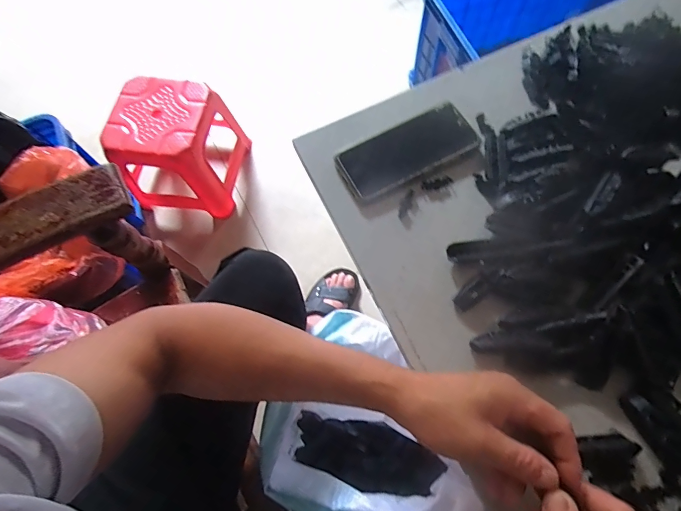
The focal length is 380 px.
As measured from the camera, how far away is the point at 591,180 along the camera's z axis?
0.41 metres

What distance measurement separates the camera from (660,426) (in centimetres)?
34.0

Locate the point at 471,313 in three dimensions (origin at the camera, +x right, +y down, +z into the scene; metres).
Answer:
(0.133, 0.059, 0.391)

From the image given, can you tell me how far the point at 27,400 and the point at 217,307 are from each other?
152 mm

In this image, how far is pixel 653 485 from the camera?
0.33 metres

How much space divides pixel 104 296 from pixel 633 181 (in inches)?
32.64

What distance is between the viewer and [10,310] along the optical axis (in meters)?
0.59

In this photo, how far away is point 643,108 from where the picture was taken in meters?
0.45

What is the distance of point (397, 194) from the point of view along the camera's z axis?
1.452 feet

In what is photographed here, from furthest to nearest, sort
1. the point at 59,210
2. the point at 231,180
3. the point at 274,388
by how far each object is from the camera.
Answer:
1. the point at 231,180
2. the point at 59,210
3. the point at 274,388

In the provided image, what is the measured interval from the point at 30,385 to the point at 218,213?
840 mm

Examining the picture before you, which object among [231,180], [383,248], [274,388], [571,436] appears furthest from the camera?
[231,180]

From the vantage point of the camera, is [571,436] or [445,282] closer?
[571,436]

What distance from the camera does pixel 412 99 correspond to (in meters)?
0.48

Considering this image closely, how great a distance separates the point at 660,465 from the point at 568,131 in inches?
13.67

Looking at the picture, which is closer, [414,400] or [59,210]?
[414,400]

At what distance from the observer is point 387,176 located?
1.473ft

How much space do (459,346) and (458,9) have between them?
969mm

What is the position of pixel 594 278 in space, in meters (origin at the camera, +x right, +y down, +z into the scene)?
(0.251, 0.023, 0.379)

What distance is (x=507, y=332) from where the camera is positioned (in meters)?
0.37

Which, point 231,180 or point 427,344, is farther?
point 231,180

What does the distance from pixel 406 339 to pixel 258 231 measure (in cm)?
72.0

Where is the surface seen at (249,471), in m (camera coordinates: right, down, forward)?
(-0.124, 0.294, 0.524)
